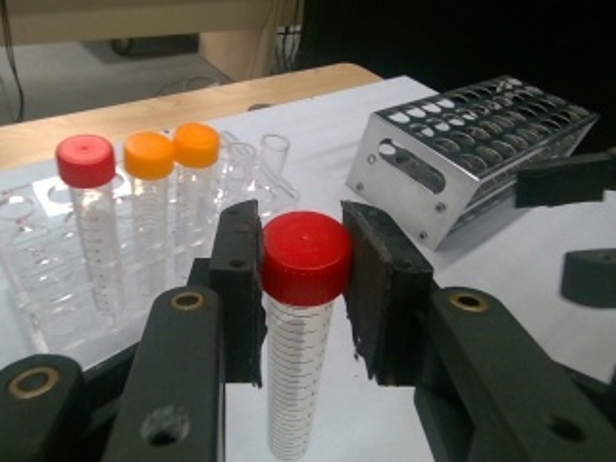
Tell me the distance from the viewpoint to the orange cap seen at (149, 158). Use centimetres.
16.8 cm
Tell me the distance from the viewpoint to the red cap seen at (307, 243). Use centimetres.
10.1 cm
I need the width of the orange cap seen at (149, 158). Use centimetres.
2.0 cm
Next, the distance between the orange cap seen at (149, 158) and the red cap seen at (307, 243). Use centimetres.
9.3 cm
